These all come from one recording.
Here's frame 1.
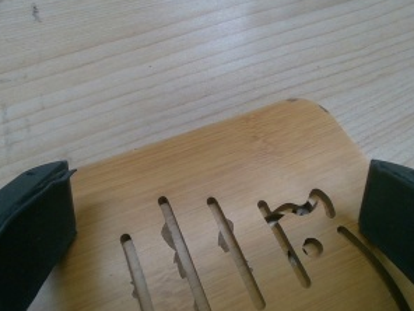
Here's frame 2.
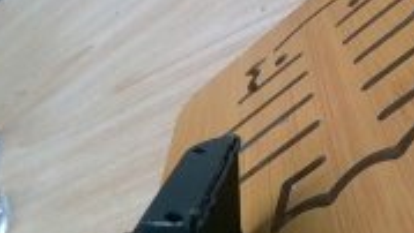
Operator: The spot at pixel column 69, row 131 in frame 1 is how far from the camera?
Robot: Somewhere near 123 mm.
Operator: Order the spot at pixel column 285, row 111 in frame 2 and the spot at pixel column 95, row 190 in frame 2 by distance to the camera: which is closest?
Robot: the spot at pixel column 285, row 111 in frame 2
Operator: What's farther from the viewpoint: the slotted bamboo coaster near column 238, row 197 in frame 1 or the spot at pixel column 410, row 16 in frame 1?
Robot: The spot at pixel column 410, row 16 in frame 1.
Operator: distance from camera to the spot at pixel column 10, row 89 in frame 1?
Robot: Close to 133 mm.
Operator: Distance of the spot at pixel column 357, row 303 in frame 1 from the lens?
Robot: It's roughly 88 mm from the lens.
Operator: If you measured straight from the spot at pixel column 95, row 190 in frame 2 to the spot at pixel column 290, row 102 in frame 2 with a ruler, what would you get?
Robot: 136 mm or so.
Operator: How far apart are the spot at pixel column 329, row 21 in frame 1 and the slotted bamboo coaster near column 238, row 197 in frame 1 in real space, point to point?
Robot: approx 126 mm
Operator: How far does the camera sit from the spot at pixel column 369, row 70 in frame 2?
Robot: Around 108 mm.
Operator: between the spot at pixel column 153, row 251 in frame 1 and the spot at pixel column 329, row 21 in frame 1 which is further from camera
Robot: That would be the spot at pixel column 329, row 21 in frame 1.
